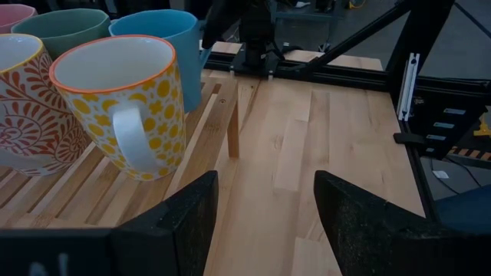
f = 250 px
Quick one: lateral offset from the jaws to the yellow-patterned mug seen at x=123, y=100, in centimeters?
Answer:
8.6 cm left
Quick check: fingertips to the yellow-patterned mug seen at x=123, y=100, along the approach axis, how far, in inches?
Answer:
about 2.1 in
